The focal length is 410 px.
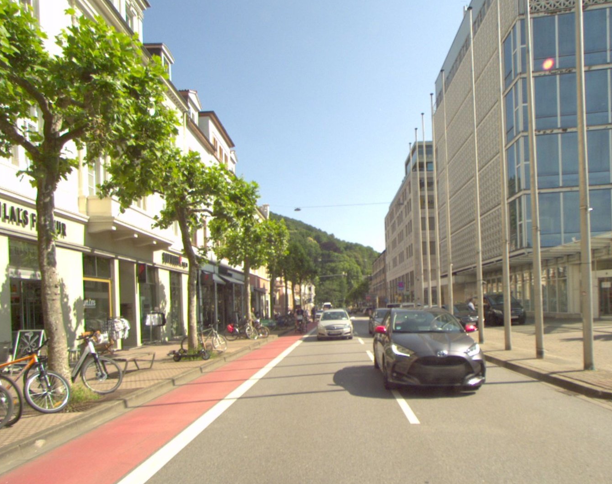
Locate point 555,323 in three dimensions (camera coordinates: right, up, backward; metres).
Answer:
(14.12, -4.56, -21.83)

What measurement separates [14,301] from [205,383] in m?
8.54

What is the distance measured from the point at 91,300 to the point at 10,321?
545 centimetres

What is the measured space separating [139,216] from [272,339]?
8.73 m

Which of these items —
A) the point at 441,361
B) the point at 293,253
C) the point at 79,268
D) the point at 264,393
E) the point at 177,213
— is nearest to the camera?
the point at 441,361

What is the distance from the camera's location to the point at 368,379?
28.9 feet

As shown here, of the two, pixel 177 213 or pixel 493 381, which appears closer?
pixel 493 381

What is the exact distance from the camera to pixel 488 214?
119 feet

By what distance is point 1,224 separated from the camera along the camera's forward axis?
40.4 feet

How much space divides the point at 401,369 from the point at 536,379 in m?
3.04

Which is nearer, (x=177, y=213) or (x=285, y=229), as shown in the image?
(x=177, y=213)

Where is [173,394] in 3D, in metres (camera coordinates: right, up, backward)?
(-2.82, -3.29, -8.77)

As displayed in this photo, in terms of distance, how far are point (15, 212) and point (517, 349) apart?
15926mm

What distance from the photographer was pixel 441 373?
686 cm

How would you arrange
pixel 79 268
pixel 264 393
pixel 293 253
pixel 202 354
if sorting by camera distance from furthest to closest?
pixel 293 253 → pixel 79 268 → pixel 202 354 → pixel 264 393

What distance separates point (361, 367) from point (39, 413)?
7.18m

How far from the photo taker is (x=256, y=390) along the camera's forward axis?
8.35m

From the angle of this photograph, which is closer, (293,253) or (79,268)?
(79,268)

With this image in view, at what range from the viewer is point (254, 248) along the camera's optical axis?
20417mm

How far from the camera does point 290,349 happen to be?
16.4 m

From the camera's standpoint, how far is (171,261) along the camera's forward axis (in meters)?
23.8

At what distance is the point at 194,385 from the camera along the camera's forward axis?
9484 millimetres

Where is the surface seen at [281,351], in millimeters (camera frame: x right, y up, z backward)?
(-921, -4403, -16276)
